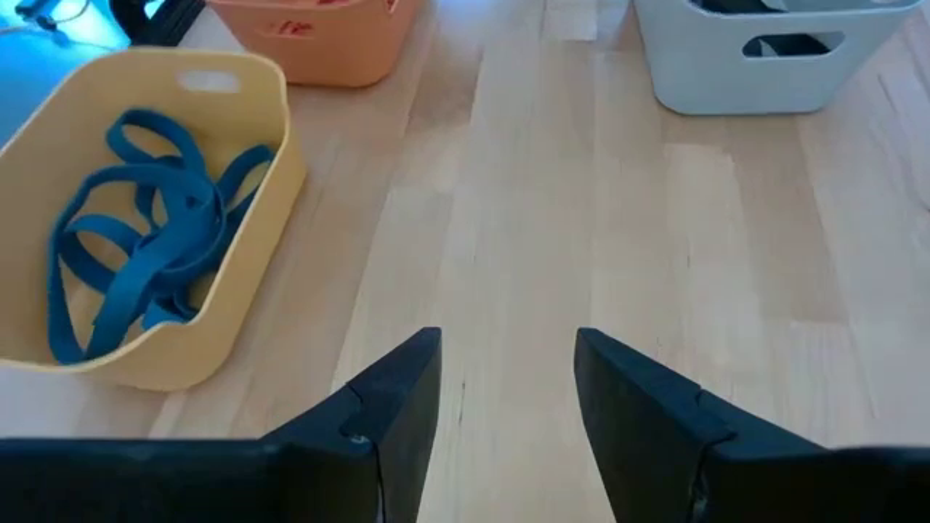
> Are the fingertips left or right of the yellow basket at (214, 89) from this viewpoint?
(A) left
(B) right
B
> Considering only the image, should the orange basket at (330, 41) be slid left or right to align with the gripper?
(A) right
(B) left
A
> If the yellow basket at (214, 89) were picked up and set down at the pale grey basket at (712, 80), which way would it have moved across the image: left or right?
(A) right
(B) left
A
